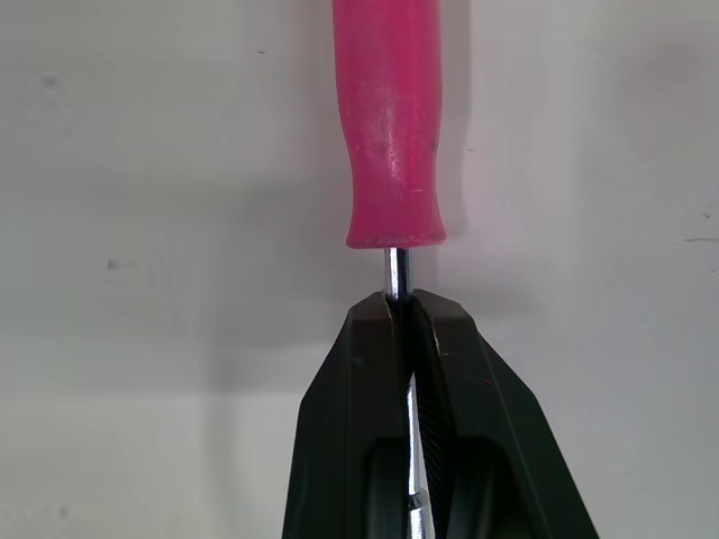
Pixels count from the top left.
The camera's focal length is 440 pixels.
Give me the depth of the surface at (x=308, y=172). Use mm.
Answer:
97 mm from the camera.
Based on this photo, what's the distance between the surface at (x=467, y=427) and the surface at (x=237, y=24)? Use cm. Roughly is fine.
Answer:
Just about 9 cm.
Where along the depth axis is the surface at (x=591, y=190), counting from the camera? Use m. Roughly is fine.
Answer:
That's 0.10 m.
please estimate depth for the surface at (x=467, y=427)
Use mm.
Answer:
I'd estimate 62 mm.
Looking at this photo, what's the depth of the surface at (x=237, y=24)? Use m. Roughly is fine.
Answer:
Close to 0.09 m.
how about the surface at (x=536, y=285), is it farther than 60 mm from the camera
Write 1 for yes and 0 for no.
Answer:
1
